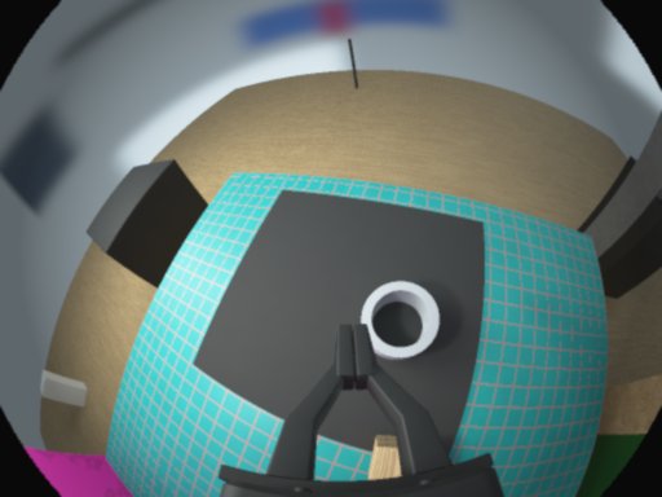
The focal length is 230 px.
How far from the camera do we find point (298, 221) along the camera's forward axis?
0.445m

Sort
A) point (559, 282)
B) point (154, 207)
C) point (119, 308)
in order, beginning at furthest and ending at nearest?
1. point (119, 308)
2. point (154, 207)
3. point (559, 282)

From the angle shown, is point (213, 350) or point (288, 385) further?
point (213, 350)

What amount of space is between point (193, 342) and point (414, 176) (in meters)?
1.684

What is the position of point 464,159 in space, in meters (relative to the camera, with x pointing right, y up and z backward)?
(1.143, 0.757, -1.610)

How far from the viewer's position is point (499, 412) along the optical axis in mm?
202

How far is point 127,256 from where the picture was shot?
715 millimetres

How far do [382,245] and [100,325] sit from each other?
2.787 meters

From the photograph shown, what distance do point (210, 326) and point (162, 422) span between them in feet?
0.791

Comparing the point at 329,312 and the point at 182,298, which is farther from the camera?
the point at 182,298

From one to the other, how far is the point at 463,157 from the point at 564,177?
122.3 cm

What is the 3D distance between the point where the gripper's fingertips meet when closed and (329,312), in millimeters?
221

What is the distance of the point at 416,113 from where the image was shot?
2.129 metres

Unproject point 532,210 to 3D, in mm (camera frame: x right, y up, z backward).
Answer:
(1529, 290, -1236)

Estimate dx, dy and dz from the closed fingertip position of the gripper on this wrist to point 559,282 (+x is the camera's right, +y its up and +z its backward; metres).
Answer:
(0.417, -0.017, -0.147)

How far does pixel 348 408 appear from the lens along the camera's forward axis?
0.842ft

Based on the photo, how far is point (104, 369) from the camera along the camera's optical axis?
3.668 ft

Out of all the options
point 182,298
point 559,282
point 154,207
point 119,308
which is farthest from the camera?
point 119,308

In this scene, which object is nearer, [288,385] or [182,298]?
[288,385]

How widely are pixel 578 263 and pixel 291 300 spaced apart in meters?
0.592

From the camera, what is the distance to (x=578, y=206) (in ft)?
3.750

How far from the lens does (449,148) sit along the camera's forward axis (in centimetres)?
171.7

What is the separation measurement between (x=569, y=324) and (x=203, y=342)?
26.14 inches

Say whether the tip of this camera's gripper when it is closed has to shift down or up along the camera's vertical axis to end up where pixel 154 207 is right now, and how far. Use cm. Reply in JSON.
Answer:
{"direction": "up", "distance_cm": 23.4}

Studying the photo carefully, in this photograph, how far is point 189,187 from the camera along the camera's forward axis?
0.982 meters

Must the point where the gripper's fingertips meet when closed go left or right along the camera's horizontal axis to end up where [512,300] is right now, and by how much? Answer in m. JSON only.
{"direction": "right", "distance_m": 0.287}

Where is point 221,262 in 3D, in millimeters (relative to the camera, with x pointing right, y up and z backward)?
(-225, -28, -430)
